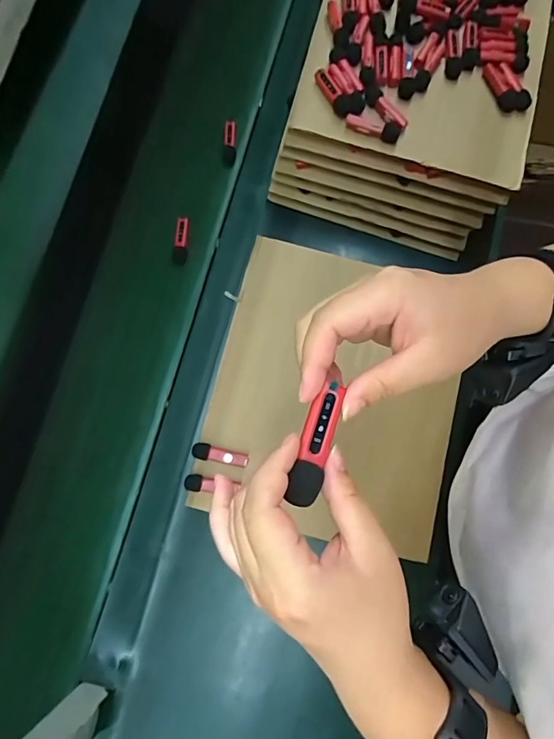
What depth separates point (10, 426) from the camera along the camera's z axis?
757 millimetres

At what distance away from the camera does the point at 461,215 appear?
0.609 metres

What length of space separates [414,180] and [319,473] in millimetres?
491

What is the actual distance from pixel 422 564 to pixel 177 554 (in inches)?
12.23

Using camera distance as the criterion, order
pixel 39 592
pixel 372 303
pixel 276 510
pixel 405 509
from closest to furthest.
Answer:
pixel 276 510
pixel 372 303
pixel 405 509
pixel 39 592

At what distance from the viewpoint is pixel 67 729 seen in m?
0.463

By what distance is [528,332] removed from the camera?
0.281 m

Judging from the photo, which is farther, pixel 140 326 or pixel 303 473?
pixel 140 326

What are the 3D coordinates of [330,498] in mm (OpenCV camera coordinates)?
(28, 65, 226)

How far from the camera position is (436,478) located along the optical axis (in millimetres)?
561

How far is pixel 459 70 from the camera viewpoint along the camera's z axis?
57.8cm

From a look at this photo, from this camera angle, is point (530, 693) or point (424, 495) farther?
point (424, 495)

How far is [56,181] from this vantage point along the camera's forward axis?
0.775 meters

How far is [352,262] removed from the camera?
22.96 inches

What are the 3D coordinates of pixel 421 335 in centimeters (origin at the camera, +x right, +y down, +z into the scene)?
(7.6, -1.7, 23.3)

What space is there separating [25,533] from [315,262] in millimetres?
537

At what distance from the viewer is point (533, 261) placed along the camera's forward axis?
0.275 m

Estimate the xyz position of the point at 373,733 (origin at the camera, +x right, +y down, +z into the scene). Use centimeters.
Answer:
(5.2, 19.4, 23.0)

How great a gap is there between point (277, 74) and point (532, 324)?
0.657m

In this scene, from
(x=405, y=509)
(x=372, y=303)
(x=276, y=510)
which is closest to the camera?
(x=276, y=510)

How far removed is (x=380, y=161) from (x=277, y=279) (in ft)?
0.649

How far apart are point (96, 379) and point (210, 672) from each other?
41.7 cm

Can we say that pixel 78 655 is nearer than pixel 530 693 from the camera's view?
No
